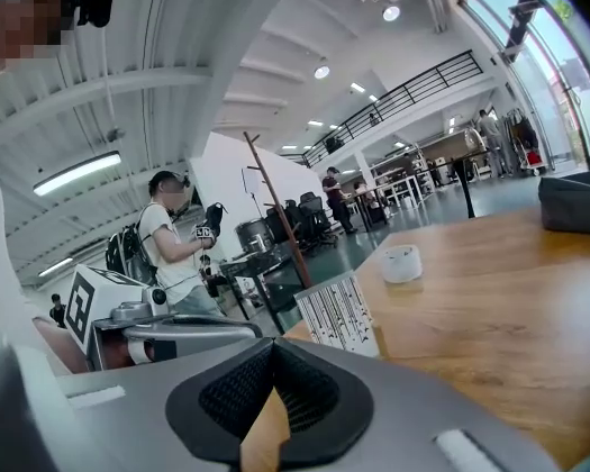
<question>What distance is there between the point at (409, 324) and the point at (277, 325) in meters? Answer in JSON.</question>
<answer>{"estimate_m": 1.34}</answer>
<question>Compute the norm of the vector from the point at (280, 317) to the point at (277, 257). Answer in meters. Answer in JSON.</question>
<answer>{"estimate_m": 0.54}</answer>
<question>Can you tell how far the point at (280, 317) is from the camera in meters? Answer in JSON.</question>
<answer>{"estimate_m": 1.41}</answer>
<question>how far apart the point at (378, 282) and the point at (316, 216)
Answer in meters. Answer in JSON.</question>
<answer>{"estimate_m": 2.98}</answer>
